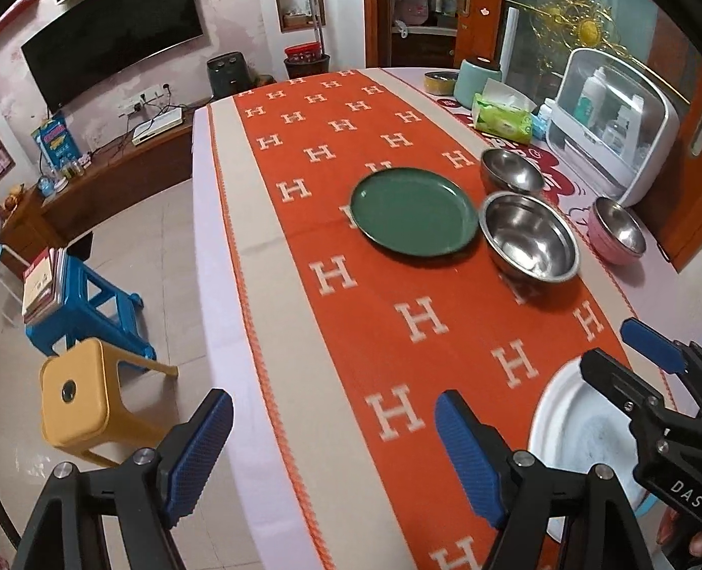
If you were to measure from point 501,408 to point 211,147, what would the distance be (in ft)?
2.18

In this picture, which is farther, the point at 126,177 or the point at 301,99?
the point at 126,177

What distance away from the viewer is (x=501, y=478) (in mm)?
64

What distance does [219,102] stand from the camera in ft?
2.28

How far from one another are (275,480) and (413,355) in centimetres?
18.6

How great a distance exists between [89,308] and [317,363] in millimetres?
964

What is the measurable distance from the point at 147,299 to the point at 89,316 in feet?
1.56

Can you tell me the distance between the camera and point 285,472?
0.813 feet

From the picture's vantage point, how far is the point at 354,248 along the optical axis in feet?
1.28

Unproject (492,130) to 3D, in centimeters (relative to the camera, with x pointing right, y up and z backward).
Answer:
(30.7, 33.7, -56.3)

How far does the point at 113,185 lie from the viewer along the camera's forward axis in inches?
55.99

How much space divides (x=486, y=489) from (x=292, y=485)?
236 mm

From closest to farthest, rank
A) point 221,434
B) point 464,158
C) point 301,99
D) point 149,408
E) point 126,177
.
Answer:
1. point 221,434
2. point 464,158
3. point 301,99
4. point 149,408
5. point 126,177

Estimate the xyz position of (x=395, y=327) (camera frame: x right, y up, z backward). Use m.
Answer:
(0.048, -0.045, -0.332)

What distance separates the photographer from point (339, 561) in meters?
0.20

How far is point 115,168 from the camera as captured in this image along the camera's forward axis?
4.433ft

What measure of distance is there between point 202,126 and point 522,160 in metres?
0.68

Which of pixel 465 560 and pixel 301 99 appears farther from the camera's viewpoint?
pixel 301 99

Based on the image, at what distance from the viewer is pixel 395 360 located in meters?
0.31

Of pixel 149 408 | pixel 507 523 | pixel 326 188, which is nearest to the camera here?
pixel 507 523

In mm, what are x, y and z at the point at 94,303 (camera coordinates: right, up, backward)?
(-1129, -55, -1030)

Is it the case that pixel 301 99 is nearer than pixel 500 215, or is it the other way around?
pixel 500 215

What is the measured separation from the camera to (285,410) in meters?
0.28
